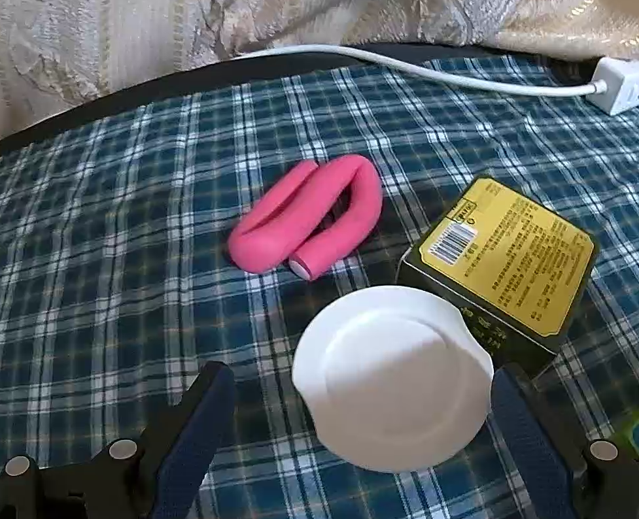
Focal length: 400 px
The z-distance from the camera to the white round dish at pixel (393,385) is 12 cm.
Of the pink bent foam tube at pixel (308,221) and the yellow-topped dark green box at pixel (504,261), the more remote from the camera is the pink bent foam tube.
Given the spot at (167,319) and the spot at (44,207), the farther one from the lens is the spot at (44,207).
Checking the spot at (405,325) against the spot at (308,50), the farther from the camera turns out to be the spot at (308,50).
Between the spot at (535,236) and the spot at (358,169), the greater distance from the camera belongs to the spot at (358,169).
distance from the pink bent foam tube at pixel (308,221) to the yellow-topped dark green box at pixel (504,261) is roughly 8 cm
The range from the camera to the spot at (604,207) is 19 cm.
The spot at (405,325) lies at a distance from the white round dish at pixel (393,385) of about 2 cm.
